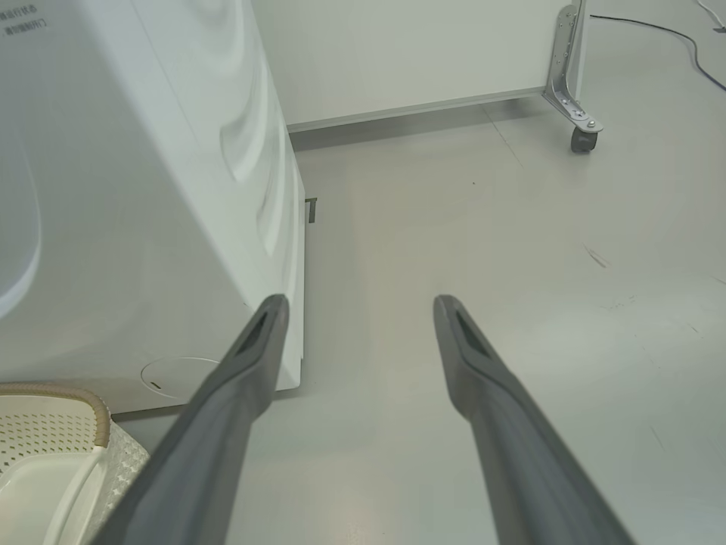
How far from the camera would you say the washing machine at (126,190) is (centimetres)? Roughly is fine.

24 cm

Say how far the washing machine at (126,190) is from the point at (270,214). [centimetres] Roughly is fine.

25 cm

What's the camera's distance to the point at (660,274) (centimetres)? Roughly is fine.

56 cm

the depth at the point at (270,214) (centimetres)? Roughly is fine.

49 cm

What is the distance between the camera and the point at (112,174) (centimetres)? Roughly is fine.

23 cm

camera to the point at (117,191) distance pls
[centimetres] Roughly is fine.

24 cm

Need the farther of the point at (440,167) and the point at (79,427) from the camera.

the point at (440,167)

